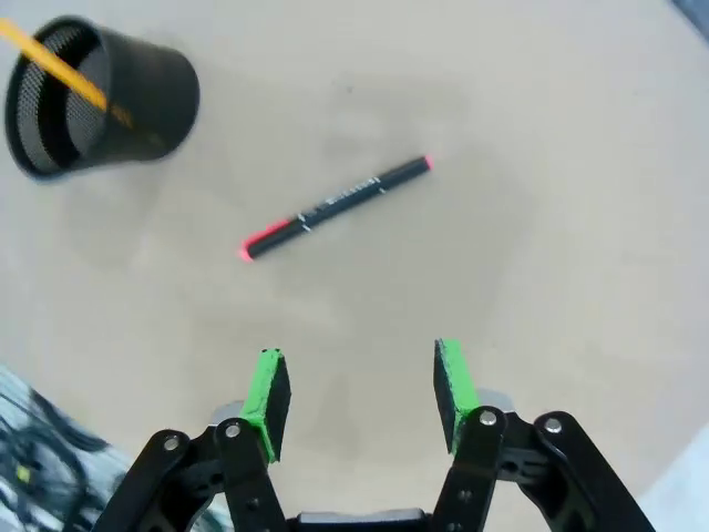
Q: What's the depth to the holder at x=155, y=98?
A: Approx. 18.0 centimetres
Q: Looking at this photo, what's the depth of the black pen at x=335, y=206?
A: Approx. 23.9 centimetres
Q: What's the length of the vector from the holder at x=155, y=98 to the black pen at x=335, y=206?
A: Approx. 12.2 centimetres
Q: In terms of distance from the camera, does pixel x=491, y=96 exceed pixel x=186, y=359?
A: Nope
